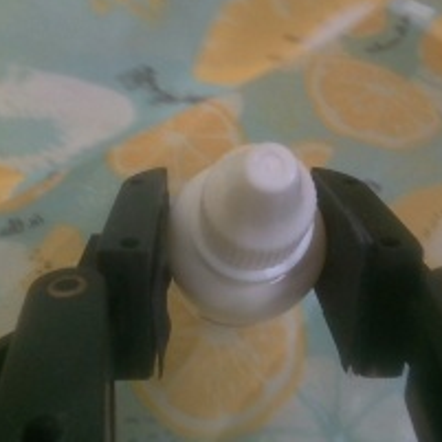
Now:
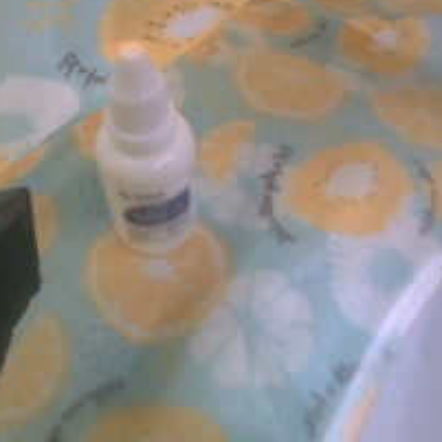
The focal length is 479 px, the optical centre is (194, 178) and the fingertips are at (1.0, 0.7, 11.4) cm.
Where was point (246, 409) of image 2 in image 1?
out of view
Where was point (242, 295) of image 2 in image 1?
[327, 397]
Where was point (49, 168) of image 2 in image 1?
[74, 187]
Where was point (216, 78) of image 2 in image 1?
[284, 85]
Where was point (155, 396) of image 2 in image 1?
out of view
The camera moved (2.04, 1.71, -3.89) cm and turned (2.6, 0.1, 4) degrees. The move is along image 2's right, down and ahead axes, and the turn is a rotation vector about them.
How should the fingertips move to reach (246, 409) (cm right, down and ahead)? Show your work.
In image 1: out of view, so can't triangulate
Depth: about 13.8 cm
Right of the camera = (x - centre x) * depth / focal length = (246 - 194) * 13.8 / 479 = 1.5 cm
Down from the camera = (y - centre y) * depth / focal length = (409 - 178) * 13.8 / 479 = 6.7 cm
From the fingertips = (right, down, depth) - fingertips = (1.5, 6.7, 13.8) - (1.0, 0.7, 11.4) = (0.5, 6.0, 2.4) cm
Would closing now pinch that exact spot? no
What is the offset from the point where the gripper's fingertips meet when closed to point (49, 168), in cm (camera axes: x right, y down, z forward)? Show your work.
In image 1: (74, 187)
Lens distortion: small
Corrected for the turn = (74, 187) rotated by (-2.6, -0.1, -4) degrees = (75, 217)
Parallax in y = 217 - 168 = 49 px
Pixels from centre = 217 - 178 = 39 px
Depth = (focal length * move down - pixels from centre * move ahead) / parallax = (479 * 1.71 - 39 * (-3.89)) / 49 = (819.09 - (-151.71)) / 49 = 970.8 / 49 = 19.8 cm
Right of the camera = (x - centre x) * depth / focal length = (49 - 194) * 19.8 / 479 = -6.0 cm
Down from the camera = (y - centre y) * depth / focal length = (168 - 178) * 19.8 / 479 = -0.4 cm
From the fingertips = (right, down, depth) - fingertips = (-6.0, -0.4, 19.8) - (1.0, 0.7, 11.4) = (-7.0, -1.1, 8.4) cm
Would closing now pinch that exact spot? no
